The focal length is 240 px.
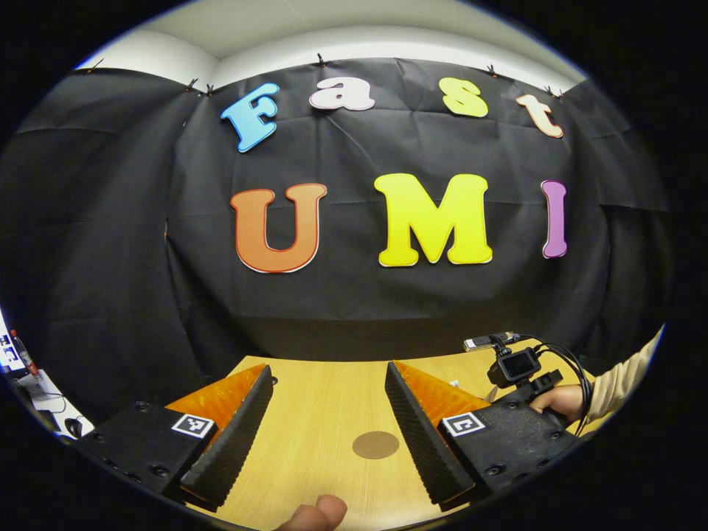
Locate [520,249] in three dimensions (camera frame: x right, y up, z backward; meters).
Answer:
(0.539, 0.061, -0.624)

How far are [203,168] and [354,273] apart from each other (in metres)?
0.642

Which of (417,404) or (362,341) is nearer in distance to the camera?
(417,404)

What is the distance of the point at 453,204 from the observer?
24.48 inches

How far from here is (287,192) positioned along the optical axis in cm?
63.6

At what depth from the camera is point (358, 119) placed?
611 millimetres

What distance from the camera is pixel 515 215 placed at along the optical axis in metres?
0.614

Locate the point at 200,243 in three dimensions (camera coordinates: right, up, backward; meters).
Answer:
(-0.476, 0.084, -0.624)

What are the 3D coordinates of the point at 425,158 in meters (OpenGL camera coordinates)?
(0.216, 0.357, -0.613)

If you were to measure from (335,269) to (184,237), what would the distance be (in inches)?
20.01

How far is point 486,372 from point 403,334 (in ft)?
1.027

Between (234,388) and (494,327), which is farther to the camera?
(494,327)

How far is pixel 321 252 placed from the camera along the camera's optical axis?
65.0 centimetres

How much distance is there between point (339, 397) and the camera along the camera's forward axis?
520 mm

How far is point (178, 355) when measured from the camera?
0.590 metres

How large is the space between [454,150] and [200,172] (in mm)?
830

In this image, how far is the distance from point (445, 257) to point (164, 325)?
91.9 cm

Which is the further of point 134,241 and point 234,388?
point 134,241

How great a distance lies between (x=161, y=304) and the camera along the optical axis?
1.867ft

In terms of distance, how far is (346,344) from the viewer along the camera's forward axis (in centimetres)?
68.4

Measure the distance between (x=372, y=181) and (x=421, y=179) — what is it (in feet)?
0.464

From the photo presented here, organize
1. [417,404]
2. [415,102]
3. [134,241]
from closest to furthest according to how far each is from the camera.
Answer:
1. [417,404]
2. [134,241]
3. [415,102]

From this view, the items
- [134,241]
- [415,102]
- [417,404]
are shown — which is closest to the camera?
[417,404]
